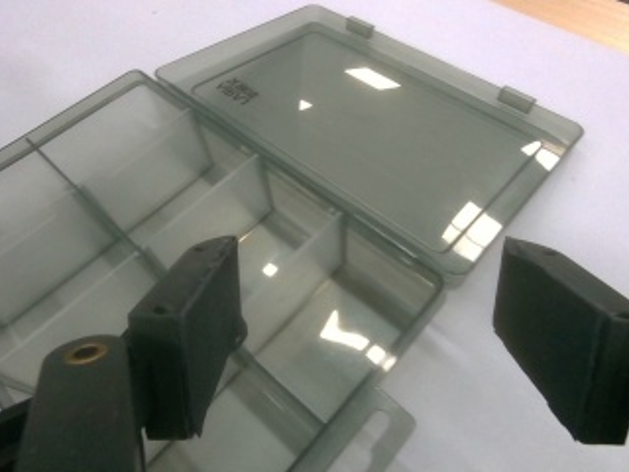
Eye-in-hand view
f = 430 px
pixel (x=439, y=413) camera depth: 167 millimetres
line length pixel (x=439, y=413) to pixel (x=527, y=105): 182 millimetres
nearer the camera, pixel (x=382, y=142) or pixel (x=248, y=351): Pixel (x=248, y=351)
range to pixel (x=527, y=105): 244 millimetres
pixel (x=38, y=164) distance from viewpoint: 217 millimetres
